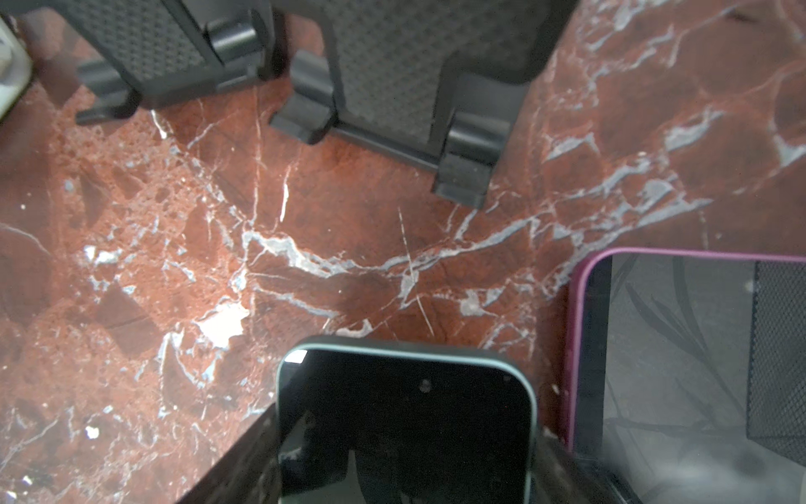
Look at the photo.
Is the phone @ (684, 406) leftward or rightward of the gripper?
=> For the phone @ (684, 406), it's right.
